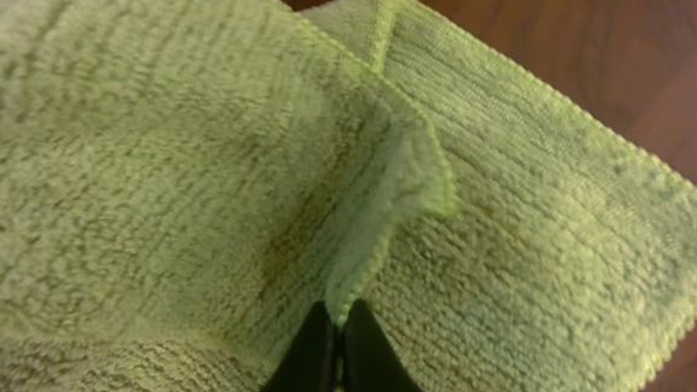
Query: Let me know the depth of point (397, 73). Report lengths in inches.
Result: about 4.3 in
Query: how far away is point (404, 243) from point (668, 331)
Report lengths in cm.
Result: about 6.4 cm
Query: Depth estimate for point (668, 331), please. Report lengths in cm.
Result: about 9.3 cm
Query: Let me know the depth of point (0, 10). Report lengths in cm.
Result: about 8.5 cm
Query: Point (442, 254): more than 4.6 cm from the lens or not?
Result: yes
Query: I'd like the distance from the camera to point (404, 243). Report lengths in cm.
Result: about 10.3 cm
